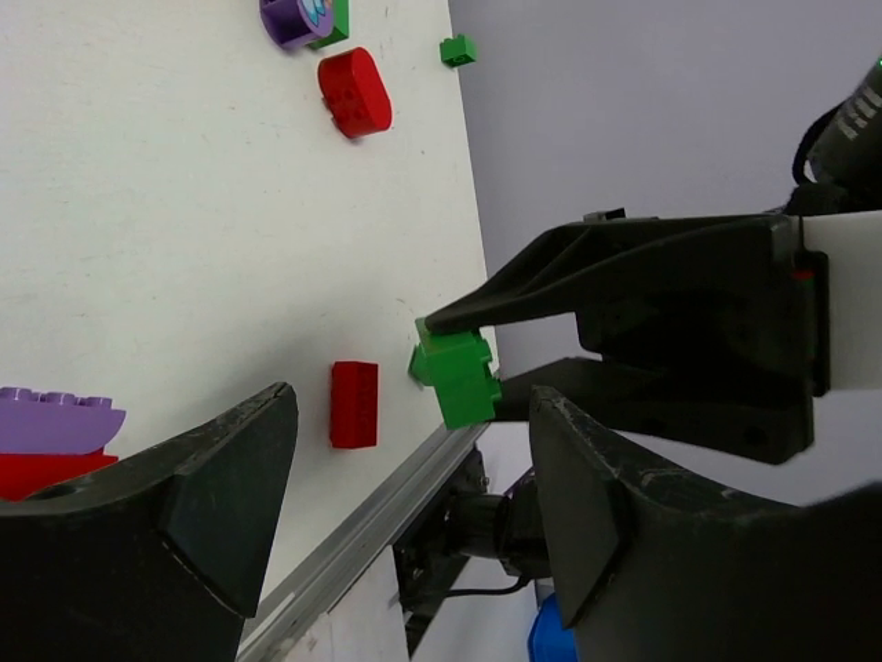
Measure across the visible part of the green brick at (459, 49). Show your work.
Actual size ≈ 3.9 cm
Endpoints: (441, 56), (474, 45)
Size in the image = √((474 − 441)² + (56 − 45)²) = 35 px
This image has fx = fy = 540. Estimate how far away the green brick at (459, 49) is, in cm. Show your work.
Distance = focal length × actual size / size in the image = 540 × 3.9 / 35 = 60.2 cm
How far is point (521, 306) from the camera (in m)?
0.198
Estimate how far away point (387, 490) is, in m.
0.473
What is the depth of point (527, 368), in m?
0.784
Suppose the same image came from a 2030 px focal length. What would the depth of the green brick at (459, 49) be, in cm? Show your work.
Distance = focal length × actual size / size in the image = 2030 × 3.9 / 35 = 226.2 cm
